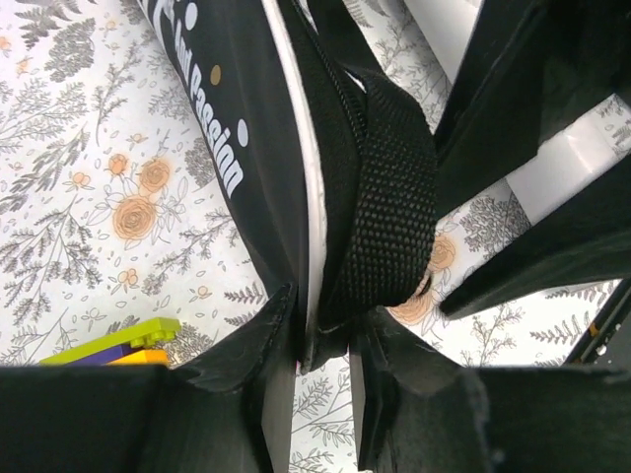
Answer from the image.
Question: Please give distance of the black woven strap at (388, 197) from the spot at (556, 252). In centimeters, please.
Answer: Straight line: 3.9 cm.

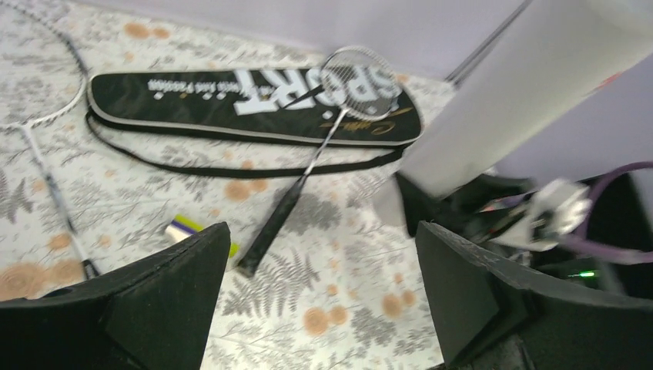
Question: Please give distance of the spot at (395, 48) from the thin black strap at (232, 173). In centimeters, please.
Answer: Straight line: 58.4 cm.

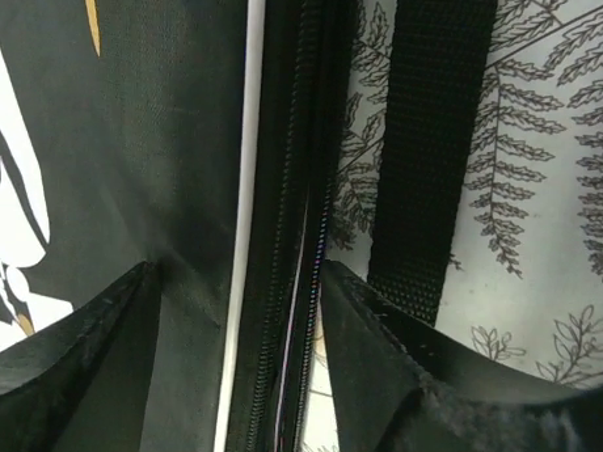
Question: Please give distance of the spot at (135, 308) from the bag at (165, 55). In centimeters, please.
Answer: Straight line: 5.8 cm.

